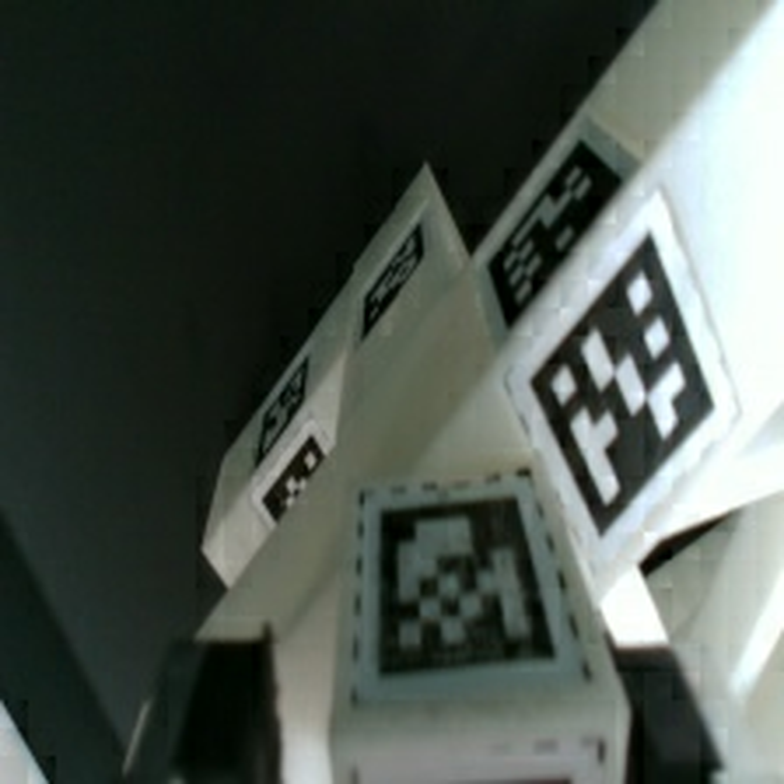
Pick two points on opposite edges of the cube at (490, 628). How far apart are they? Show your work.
True size ~ 2.9 cm
Edge pixels: (341, 628), (596, 628)
Size in pixels = 596 - 341 = 255 px
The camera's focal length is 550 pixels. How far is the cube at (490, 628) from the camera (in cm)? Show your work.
Distance = focal length * true size / size in pixels = 550 * 2.9 / 255 = 6.3 cm
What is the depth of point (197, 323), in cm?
17.7
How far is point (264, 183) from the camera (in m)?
0.168
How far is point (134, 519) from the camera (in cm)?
19.1
